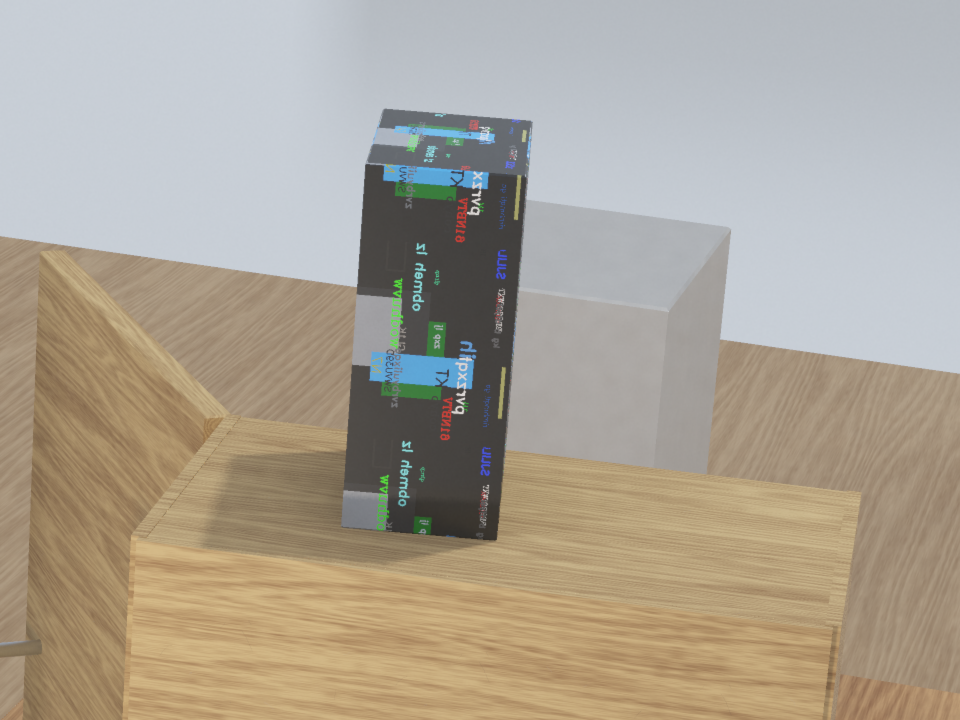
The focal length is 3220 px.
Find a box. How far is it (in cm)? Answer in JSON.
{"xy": [435, 323], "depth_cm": 129.3}
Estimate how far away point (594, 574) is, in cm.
129.2
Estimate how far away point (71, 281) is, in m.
1.638
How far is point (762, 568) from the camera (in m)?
1.313
